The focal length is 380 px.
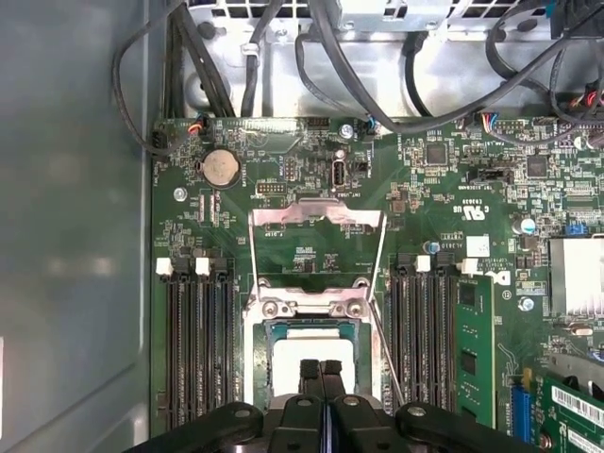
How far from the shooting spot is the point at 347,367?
19.7 centimetres

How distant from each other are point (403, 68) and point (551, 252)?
13.8cm

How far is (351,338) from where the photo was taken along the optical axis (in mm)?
202

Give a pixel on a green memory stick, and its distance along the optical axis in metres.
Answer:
(469, 344), 0.190 metres

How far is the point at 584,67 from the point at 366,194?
150mm

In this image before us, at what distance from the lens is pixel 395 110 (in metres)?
0.23

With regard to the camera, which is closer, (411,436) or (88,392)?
(411,436)

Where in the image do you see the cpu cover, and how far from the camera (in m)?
(316, 213), 0.209 m

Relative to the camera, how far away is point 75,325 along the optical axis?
144 mm

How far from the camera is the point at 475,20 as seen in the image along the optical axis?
0.738 ft

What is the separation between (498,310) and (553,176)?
84mm

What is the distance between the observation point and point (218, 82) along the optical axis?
0.735ft

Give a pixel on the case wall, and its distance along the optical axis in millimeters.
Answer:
(76, 237), 144 millimeters

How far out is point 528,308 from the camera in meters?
0.21

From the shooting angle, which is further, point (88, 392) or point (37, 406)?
point (88, 392)

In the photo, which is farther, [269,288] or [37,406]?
[269,288]

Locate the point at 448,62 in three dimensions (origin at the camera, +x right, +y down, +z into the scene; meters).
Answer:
(0.092, -0.104, 0.230)

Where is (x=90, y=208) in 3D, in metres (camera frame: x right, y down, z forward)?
(-0.087, -0.009, 0.154)

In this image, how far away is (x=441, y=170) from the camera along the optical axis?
0.700 feet

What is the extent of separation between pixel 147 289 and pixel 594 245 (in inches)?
9.71
